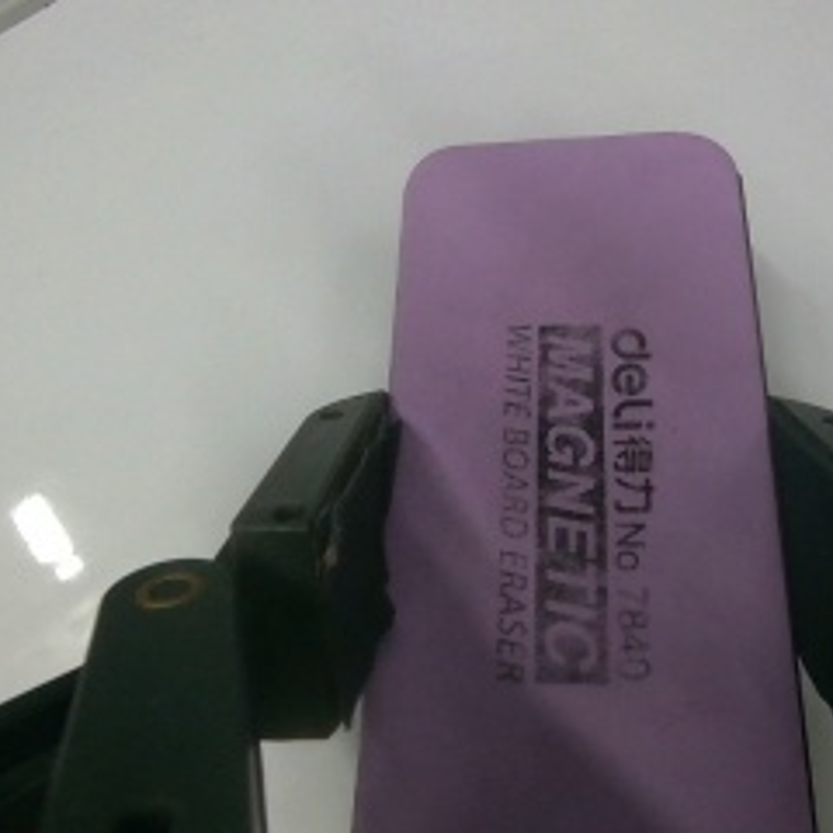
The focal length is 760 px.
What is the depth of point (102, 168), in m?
0.15
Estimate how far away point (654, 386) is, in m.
0.09
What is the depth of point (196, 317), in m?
0.14
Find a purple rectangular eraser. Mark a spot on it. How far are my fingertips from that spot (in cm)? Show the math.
Where the fingertips would meet: pixel (558, 460), depth ≈ 11.2 cm
Purple rectangular eraser: pixel (584, 702), depth ≈ 7.6 cm
Ahead = object depth − fingertip depth = 7.6 − 11.2 = -3.6 cm
Right of the fingertips ≈ 0.0 cm
Down from the fingertips ≈ 2.2 cm
Straight-line distance = √(ahead² + right² + down²) = √((-3.6)² + 0.0² + 2.2²) = 4.2 cm
